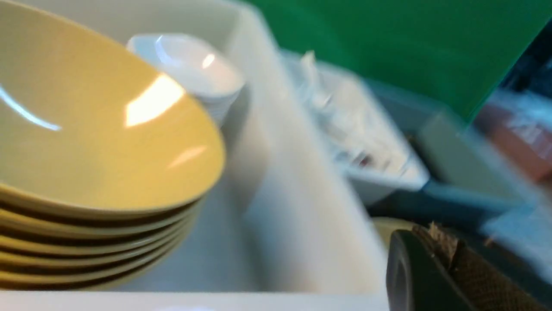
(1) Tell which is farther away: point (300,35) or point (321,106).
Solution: point (300,35)
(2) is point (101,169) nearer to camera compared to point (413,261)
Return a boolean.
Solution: false
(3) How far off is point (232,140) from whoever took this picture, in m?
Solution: 0.527 m
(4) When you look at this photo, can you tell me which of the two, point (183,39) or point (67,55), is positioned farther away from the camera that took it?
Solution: point (183,39)
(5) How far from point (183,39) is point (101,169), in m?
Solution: 0.242 m
